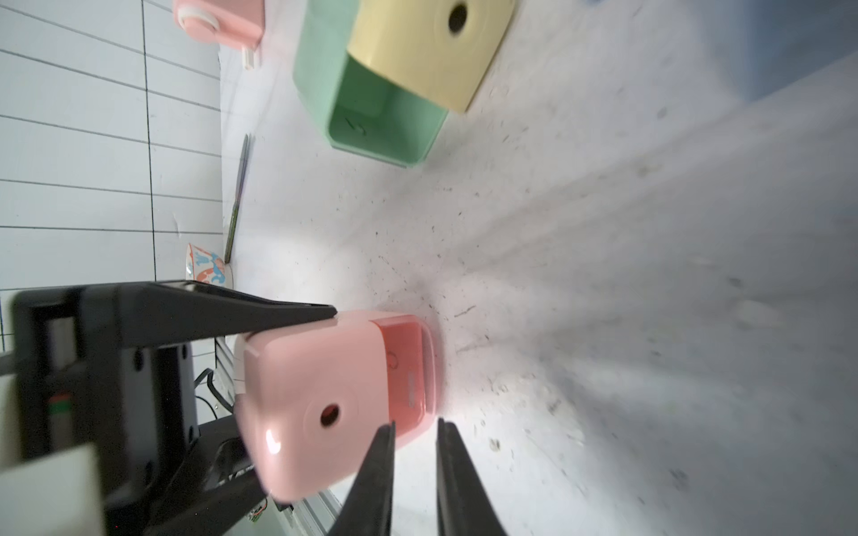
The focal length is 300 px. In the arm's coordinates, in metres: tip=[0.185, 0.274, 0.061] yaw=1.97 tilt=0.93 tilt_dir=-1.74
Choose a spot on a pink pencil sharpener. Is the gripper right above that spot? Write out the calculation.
Pink pencil sharpener: pixel (321, 408)
Spot straight below the gripper: (503, 395)
Error right in the image ≈ -0.039 m
Error up in the image ≈ 0.001 m
Image right, in the arm's axes = (cos(yaw), sin(yaw)) = (cos(1.97), sin(1.97)) = (-0.389, 0.921)
Image up, in the arm's axes = (-sin(yaw), cos(yaw)) = (-0.921, -0.389)
Move = error right * image right + error up * image up = -0.039 * (-0.389, 0.921) + 0.001 * (-0.921, -0.389) = (0.014, -0.036) m
Target = tip + move = (0.185, 0.274) + (0.014, -0.036) = (0.199, 0.238) m
Distance to move = sqrt(0.014^2 + (-0.036)^2) = 0.039 m
Lined up (within 0.02 m)? 0.039 >= 0.02, so no
